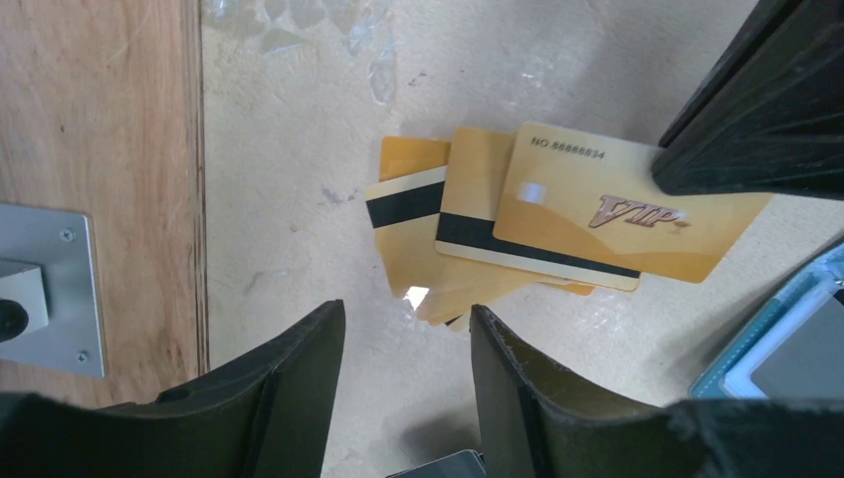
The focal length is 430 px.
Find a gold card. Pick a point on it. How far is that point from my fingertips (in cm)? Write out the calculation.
Where the fingertips would meet: at (405, 313), depth ~ 14.8 cm
Gold card: at (584, 208), depth ~ 15.7 cm
Ahead = object depth - fingertip depth = 15.7 - 14.8 = 0.9 cm
Right of the fingertips ~ 6.5 cm
Down from the fingertips ~ -3.7 cm
Straight-line distance = sqrt(ahead**2 + right**2 + down**2) = sqrt(0.9**2 + 6.5**2 + (-3.7)**2) = 7.5 cm
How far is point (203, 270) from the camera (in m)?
0.237
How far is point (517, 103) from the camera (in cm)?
19.1
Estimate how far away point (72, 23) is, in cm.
20.5
